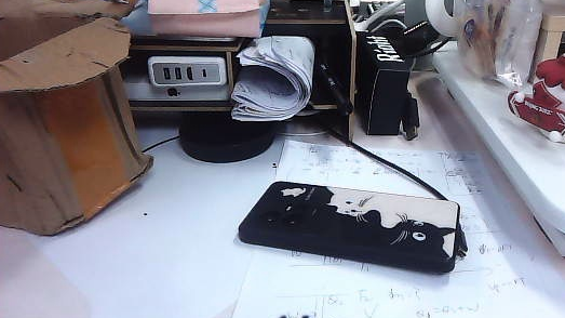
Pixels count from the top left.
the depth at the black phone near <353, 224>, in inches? 15 inches
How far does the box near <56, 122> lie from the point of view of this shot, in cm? 36 centimetres
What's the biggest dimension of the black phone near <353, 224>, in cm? 17 centimetres
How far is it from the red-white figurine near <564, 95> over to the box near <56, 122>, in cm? 38 centimetres
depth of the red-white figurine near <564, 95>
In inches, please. 15 inches
